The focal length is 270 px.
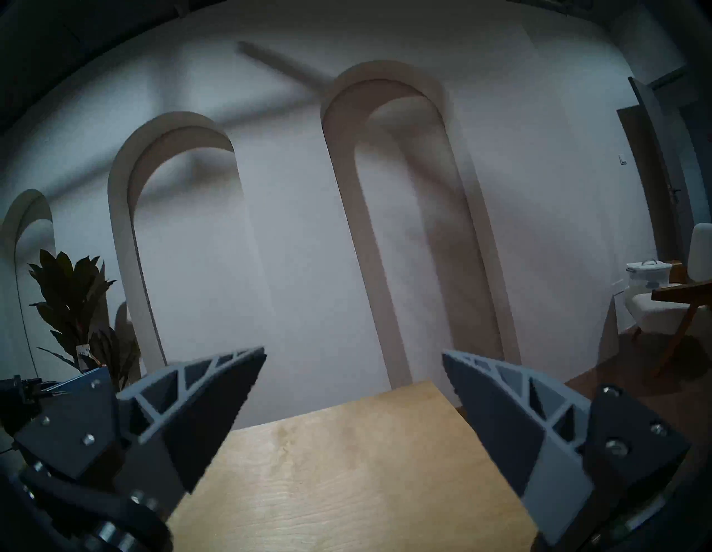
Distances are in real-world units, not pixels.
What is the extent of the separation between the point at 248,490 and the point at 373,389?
1.131m

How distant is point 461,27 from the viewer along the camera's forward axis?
1498 millimetres

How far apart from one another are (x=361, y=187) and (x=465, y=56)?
1.093 m

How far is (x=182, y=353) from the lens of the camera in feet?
5.064

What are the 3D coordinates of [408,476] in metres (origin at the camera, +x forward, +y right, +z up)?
(0.350, 0.079, -0.281)

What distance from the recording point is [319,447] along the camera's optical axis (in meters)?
0.469

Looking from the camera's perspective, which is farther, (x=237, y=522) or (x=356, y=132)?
(x=356, y=132)

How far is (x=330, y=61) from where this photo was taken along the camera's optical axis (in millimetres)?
1430

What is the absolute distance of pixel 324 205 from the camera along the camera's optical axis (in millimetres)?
1425

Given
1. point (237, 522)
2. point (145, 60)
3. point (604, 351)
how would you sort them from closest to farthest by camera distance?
point (237, 522) < point (145, 60) < point (604, 351)

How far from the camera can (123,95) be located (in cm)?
132.3

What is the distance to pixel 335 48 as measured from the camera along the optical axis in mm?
1432

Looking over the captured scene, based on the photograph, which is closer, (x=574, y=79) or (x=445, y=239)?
(x=445, y=239)

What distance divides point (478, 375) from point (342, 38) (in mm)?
1995

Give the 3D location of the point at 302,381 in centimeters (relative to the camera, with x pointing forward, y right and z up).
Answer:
(142.0, -26.6, -56.2)

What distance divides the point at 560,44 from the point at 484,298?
2.466m

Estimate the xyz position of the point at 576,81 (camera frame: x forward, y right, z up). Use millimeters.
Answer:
(1800, 1936, 1676)

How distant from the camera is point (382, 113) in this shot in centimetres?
164.7

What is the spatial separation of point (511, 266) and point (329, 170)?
3.806 ft

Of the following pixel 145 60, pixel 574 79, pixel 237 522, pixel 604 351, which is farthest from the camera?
pixel 574 79

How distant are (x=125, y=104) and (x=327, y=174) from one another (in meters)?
1.362

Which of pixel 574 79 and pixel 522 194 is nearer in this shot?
pixel 522 194

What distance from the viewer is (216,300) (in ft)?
5.110
